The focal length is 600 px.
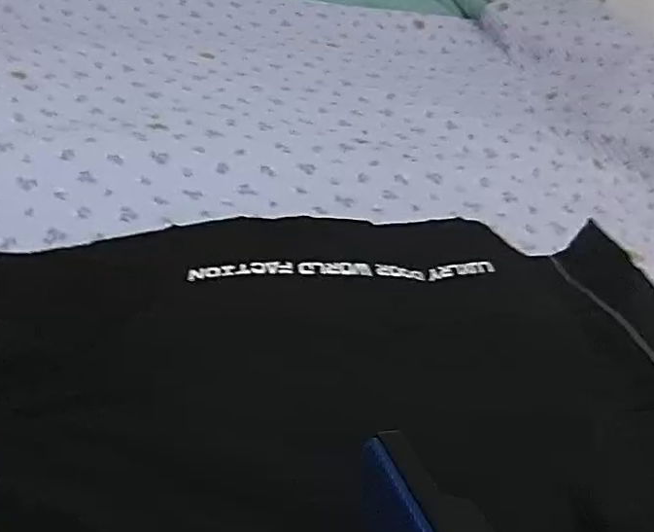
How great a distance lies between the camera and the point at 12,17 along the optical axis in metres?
0.684

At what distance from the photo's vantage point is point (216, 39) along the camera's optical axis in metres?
0.756

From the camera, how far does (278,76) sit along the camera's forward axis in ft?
2.376

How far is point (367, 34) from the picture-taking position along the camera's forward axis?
868 mm

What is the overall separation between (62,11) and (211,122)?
32.6 centimetres

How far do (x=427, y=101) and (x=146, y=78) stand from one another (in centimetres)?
36.0

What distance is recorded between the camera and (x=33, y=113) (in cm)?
55.4

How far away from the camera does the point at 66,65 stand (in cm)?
63.2

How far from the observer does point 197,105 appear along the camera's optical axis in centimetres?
63.8

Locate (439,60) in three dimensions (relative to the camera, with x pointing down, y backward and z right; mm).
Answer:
(-307, -871, 183)

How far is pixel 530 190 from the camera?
671 mm

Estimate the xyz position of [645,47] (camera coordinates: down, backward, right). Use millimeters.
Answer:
(-365, -892, 578)

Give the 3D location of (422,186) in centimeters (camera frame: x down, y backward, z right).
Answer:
(-8.3, -62.6, 10.2)

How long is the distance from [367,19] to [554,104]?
322 millimetres

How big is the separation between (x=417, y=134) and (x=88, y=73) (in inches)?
15.46

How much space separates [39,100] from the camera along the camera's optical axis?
571 millimetres
